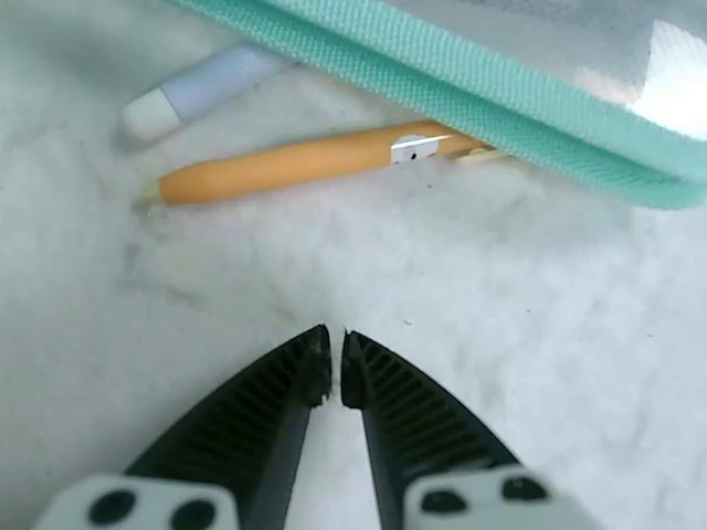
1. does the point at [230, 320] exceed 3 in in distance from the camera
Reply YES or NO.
YES
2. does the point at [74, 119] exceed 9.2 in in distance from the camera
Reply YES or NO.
NO
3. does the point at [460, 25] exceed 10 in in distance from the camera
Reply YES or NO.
NO
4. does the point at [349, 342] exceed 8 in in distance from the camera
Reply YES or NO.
NO
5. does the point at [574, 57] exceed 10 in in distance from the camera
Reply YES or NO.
NO
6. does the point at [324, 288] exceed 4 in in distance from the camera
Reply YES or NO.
YES
